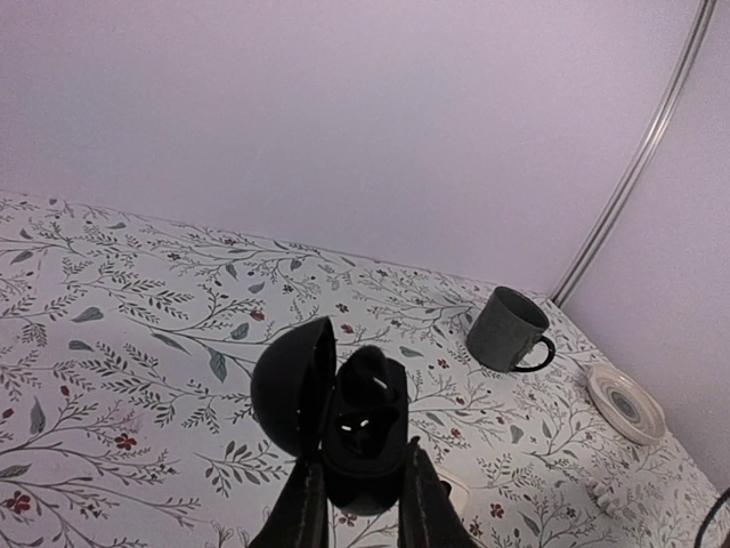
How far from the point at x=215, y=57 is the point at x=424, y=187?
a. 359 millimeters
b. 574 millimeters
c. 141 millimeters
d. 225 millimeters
a
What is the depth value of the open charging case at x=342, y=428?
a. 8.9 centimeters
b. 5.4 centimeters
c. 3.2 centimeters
a
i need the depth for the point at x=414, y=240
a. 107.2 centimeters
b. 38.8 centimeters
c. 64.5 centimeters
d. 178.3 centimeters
c
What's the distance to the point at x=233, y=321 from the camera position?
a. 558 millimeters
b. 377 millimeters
b
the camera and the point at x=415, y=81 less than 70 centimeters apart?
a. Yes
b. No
a
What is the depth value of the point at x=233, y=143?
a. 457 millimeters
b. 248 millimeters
a
